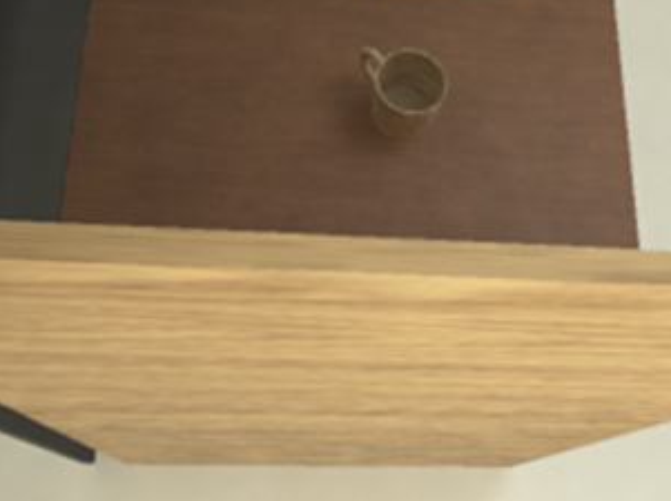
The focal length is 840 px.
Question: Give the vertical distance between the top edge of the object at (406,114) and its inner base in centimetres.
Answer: 8.1 centimetres

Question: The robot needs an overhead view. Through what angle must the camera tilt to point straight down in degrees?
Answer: 19°

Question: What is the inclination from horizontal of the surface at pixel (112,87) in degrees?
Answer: 0°

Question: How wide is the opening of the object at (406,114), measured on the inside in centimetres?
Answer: 8.6 centimetres

